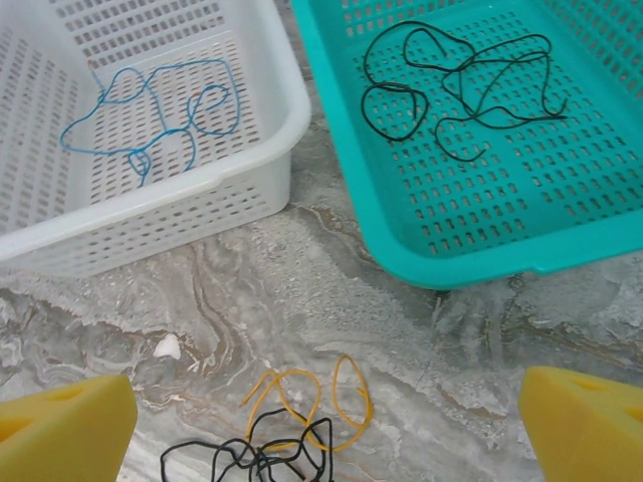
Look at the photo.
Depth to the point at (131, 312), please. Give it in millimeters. 303 millimeters
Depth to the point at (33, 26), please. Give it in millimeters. 404 millimeters
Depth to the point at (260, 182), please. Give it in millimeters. 257 millimeters
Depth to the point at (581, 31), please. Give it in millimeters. 332 millimeters
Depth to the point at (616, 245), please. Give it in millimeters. 153 millimeters
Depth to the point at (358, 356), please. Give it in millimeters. 255 millimeters
